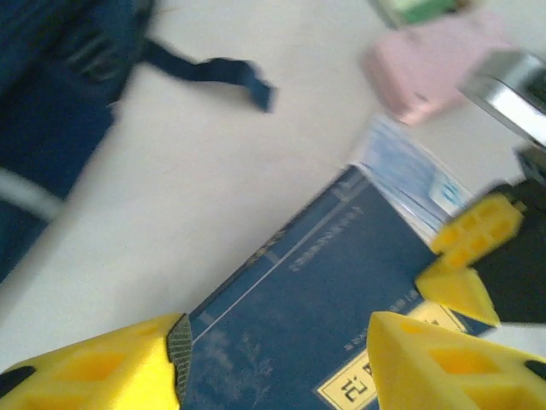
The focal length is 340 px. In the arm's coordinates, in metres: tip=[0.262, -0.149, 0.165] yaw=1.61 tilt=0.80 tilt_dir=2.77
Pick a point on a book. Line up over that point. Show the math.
Book: at (281, 332)
Where the gripper would land: (213, 314)
Offset right in the image ≈ 0.040 m
Offset up in the image ≈ -0.012 m
Image right, in the arm's axes = (cos(yaw), sin(yaw)) = (cos(1.61), sin(1.61)) = (-0.039, 0.999)
Image up, in the arm's axes = (-sin(yaw), cos(yaw)) = (-0.999, -0.039)
Move = offset right × image right + offset up × image up = 0.040 × (-0.039, 0.999) + (-0.012) × (-0.999, -0.039) = (0.010, 0.040) m
Target = tip + move = (0.262, -0.149) + (0.010, 0.040) = (0.272, -0.109) m
Distance to move = √(0.010² + 0.040²) = 0.041 m
Lined up before the move (within 0.02 m)? 0.041 ≥ 0.02, so no
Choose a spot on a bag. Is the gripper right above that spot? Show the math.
Bag: at (71, 51)
Where the gripper would land: (213, 314)
Offset right in the image ≈ -0.089 m
Offset up in the image ≈ 0.153 m
Image right, in the arm's axes = (cos(yaw), sin(yaw)) = (cos(1.61), sin(1.61)) = (-0.039, 0.999)
Image up, in the arm's axes = (-sin(yaw), cos(yaw)) = (-0.999, -0.039)
Move = offset right × image right + offset up × image up = -0.089 × (-0.039, 0.999) + 0.153 × (-0.999, -0.039) = (-0.149, -0.095) m
Target = tip + move = (0.262, -0.149) + (-0.149, -0.095) = (0.113, -0.244) m
Distance to move = √((-0.149)² + (-0.095)²) = 0.177 m
Lined up (within 0.02 m)? 0.177 ≥ 0.02, so no
